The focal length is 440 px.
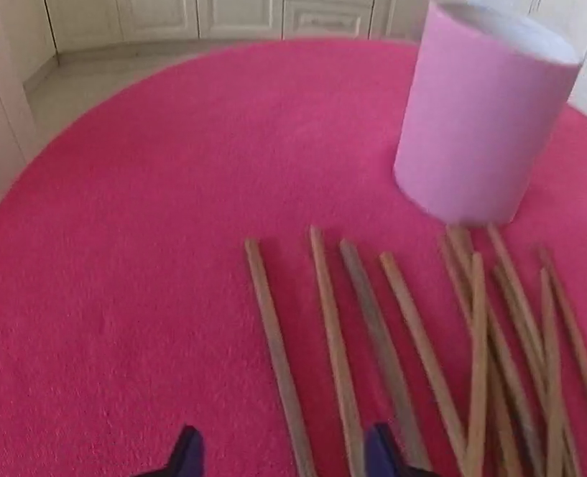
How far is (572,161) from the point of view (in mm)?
300

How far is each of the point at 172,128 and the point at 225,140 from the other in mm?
40

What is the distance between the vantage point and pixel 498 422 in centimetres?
15.0

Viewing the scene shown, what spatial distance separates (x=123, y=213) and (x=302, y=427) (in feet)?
0.48

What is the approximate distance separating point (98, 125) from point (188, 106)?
6.5 cm

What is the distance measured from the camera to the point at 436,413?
156 millimetres

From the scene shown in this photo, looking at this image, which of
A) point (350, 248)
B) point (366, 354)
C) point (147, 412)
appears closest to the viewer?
point (147, 412)

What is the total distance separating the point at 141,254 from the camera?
0.20 metres

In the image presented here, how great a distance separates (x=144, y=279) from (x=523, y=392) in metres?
0.17

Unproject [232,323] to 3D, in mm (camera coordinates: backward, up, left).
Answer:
(-180, -35, 25)

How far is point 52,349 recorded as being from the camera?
0.17 m

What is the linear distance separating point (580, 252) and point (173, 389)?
23.6 centimetres

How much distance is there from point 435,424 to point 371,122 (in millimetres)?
211

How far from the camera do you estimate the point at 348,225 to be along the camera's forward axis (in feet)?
0.74

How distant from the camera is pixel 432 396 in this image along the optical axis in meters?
0.16

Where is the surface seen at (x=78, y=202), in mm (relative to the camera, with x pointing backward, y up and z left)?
(-231, 25, 120)

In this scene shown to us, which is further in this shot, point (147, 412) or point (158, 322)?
point (158, 322)

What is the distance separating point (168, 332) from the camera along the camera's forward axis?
0.574 feet

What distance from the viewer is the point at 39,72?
76.90 inches

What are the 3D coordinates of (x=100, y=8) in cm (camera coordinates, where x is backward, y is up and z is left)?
(-191.7, 123.8, 95.9)

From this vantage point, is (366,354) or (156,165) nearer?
(366,354)

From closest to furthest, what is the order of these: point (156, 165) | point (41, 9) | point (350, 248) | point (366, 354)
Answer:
point (366, 354)
point (350, 248)
point (156, 165)
point (41, 9)
